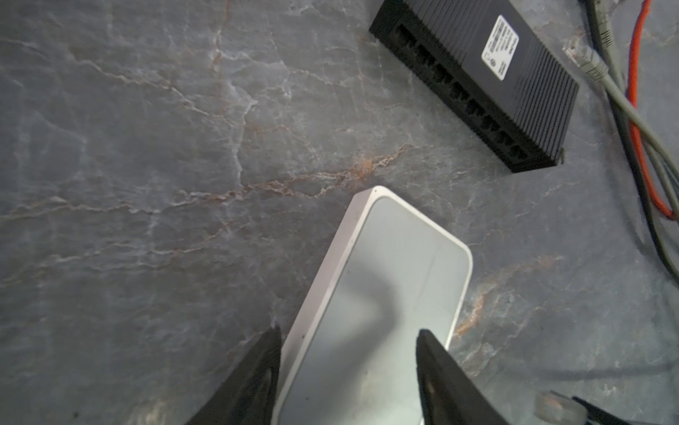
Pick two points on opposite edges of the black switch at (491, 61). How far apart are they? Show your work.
Real size ≈ 7.1 cm
Edge pixels: (447, 106), (528, 24)
Size in the image = √((528 - 447)² + (106 - 24)²) = 115 px
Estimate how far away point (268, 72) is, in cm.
11.7
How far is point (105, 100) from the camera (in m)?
0.094
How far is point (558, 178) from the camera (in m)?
0.197
